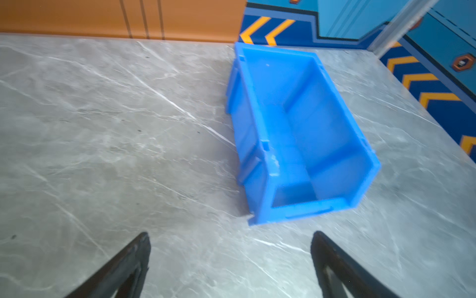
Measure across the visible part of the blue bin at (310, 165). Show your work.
Physical size ≈ 24.9 cm
Edges: (289, 49), (315, 215)
Size in pixels = √((315 − 289)² + (215 − 49)²) = 168 px
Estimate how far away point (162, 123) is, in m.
0.30
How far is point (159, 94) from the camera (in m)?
0.32
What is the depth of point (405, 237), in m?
0.30
